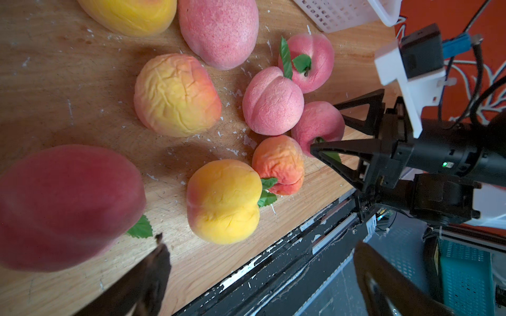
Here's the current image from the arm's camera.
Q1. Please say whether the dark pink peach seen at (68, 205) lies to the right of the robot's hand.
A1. no

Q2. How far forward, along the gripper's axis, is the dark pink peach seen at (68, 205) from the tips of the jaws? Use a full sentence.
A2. The along-axis distance from the fingertips to the dark pink peach seen at (68, 205) works out to 14 millimeters.

